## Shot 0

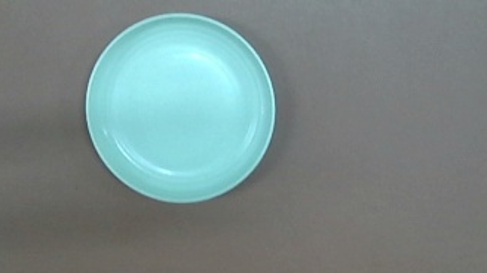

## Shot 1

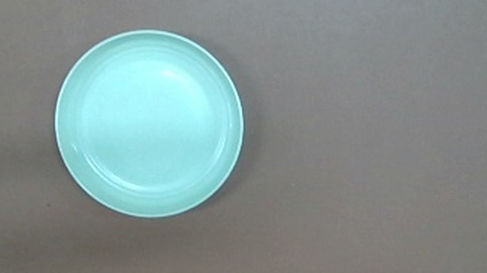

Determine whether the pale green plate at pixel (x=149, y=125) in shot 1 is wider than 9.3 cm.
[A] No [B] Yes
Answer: B
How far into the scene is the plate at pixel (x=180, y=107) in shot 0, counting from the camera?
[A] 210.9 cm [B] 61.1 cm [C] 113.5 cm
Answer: B
